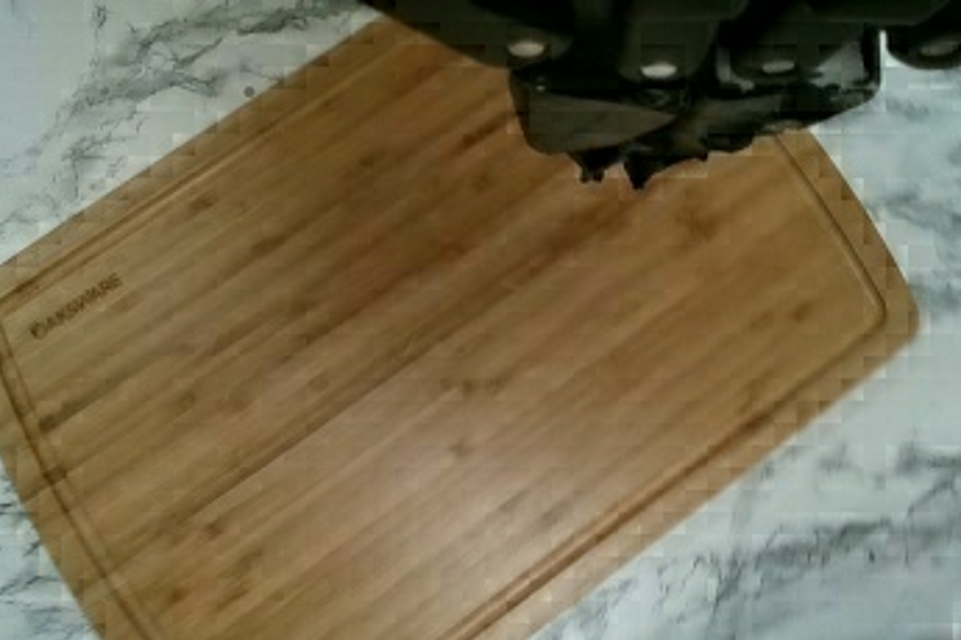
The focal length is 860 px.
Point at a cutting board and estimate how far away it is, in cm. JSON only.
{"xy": [380, 368], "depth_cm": 42.0}
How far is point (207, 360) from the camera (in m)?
0.422
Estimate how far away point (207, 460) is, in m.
0.413
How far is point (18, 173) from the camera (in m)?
0.456
